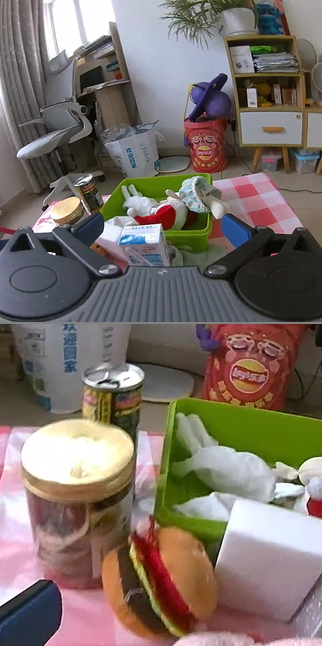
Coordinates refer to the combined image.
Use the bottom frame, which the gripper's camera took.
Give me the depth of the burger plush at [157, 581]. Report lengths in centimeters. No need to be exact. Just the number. 27
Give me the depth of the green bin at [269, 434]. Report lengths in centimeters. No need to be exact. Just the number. 49
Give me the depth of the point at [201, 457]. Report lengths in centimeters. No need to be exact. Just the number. 43
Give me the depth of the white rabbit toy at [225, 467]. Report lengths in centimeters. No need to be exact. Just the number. 42
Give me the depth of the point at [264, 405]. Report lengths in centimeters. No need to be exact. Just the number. 119
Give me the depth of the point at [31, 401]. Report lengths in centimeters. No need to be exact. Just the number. 122
